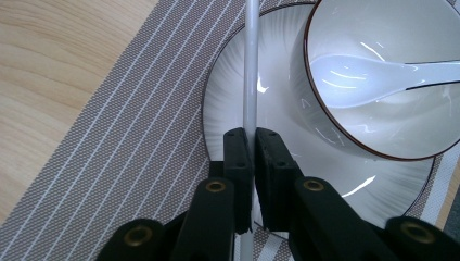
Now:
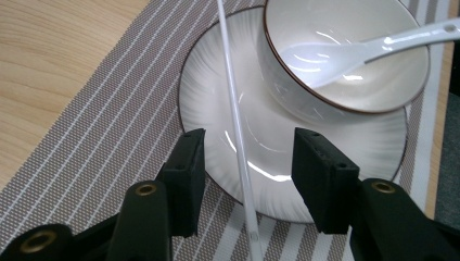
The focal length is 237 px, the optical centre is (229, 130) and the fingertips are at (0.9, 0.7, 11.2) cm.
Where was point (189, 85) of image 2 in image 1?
[213, 93]
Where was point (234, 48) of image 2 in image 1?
[264, 48]
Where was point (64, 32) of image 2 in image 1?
[82, 15]
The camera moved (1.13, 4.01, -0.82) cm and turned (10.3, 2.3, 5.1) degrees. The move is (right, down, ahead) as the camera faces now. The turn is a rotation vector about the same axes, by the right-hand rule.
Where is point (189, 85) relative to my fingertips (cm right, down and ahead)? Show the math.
Match in image 1: (213, 93)
Lens distortion: small
Without the rotation = (213, 93) rotated by (-10.3, -2.3, -5.1) degrees = (202, 138)
Shift in y = 138 − 85 = 53 px
Pixels from centre = 138 − 130 = 8 px
Depth = (focal length × move down − pixels from centre × move ahead) / shift = (237 × 4.01 − 8 × (-0.82)) / 53 = (950.37 − (-6.56)) / 53 = 956.93 / 53 = 18.1 cm
Right of the camera = (x − centre x) × depth / focal length = (189 − 229) × 18.1 / 237 = -3.1 cm
Down from the camera = (y − centre y) × depth / focal length = (85 − 130) × 18.1 / 237 = -3.4 cm
From the fingertips = (right, down, depth) − fingertips = (-3.1, -3.4, 18.1) − (0.9, 0.7, 11.2) = (-4.0, -4.1, 6.9) cm
Between the fingers? no
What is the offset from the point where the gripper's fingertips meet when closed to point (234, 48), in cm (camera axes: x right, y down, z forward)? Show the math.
Match in image 1: (264, 48)
Lens distortion: small
Without the rotation = (264, 48) rotated by (-10.3, -2.3, -5.1) degrees = (248, 91)
Shift in y = 91 − 48 = 43 px
Pixels from centre = 91 − 130 = -39 px
Depth = (focal length × move down − pixels from centre × move ahead) / shift = (237 × 4.01 − (-39) × (-0.82)) / 43 = (950.37 − 31.98) / 43 = 918.39 / 43 = 21.4 cm
Right of the camera = (x − centre x) × depth / focal length = (234 − 229) × 21.4 / 237 = 0.5 cm
Down from the camera = (y − centre y) × depth / focal length = (48 − 130) × 21.4 / 237 = -7.4 cm
From the fingertips = (right, down, depth) − fingertips = (0.5, -7.4, 21.4) − (0.9, 0.7, 11.2) = (-0.4, -8.1, 10.2) cm
Between the fingers? no
